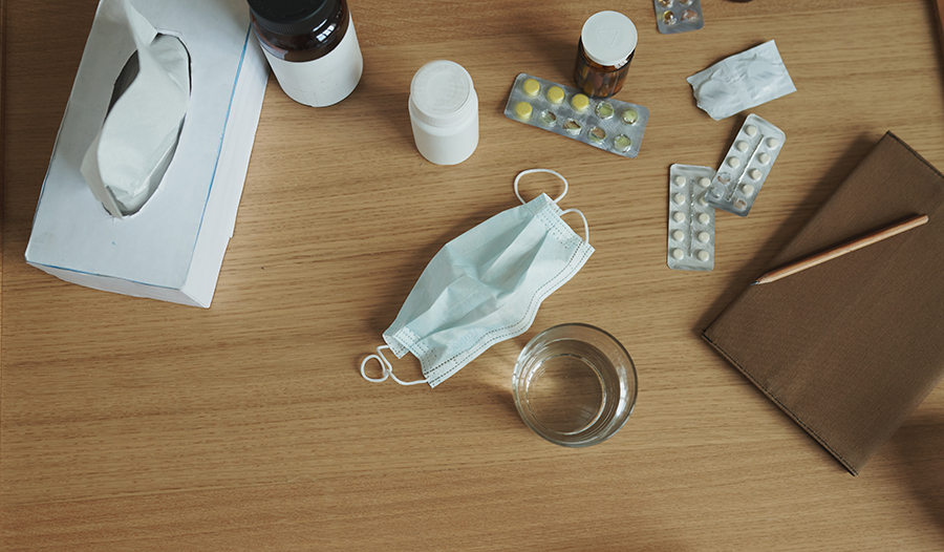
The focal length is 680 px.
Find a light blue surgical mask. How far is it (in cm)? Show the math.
Location: (485, 287)
Opposite edges: (373, 381), (575, 209)
Apparent size = √((575 − 373)² + (381 − 209)²) = 265 px
Actual size ≈ 20.3 cm
Distance = focal length × actual size ÷ apparent size = 680 × 20.3 ÷ 265 = 52.1 cm
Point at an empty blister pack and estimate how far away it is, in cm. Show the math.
Location: (578, 114)
Opposite edges: (509, 94), (642, 134)
Apparent size = √((642 − 509)² + (134 − 94)²) = 139 px
Actual size ≈ 11.2 cm
Distance = focal length × actual size ÷ apparent size = 680 × 11.2 ÷ 139 = 54.8 cm
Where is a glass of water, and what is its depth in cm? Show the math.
Location: (575, 385)
Opposite edges: (521, 353), (628, 418)
Apparent size = √((628 − 521)² + (418 − 353)²) = 125 px
Actual size ≈ 9.6 cm
Distance = focal length × actual size ÷ apparent size = 680 × 9.6 ÷ 125 = 52.2 cm
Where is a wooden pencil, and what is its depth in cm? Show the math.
Location: (841, 249)
Opposite edges: (751, 284), (925, 217)
Apparent size = √((925 − 751)² + (284 − 217)²) = 186 px
Actual size ≈ 14.2 cm
Distance = focal length × actual size ÷ apparent size = 680 × 14.2 ÷ 186 = 51.9 cm
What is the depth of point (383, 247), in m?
0.530
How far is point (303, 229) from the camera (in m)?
0.532
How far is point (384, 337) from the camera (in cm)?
51.2
